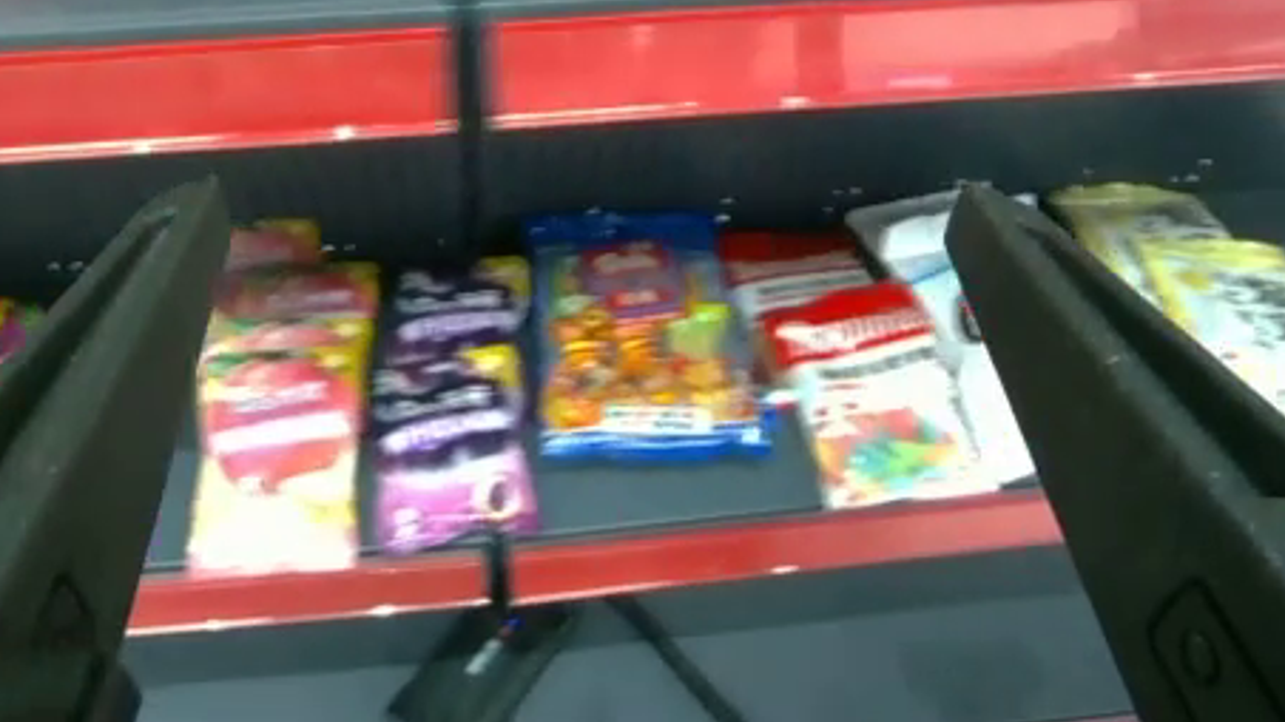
What's the range from the camera to the red snack bag located at (851, 339)?
A: 73.3 cm
B: 116.4 cm
Answer:
A
How long is the red snack bag located at (851, 339) physically?
A: 16.9 cm
B: 11.7 cm
C: 8.1 cm
Answer:
A
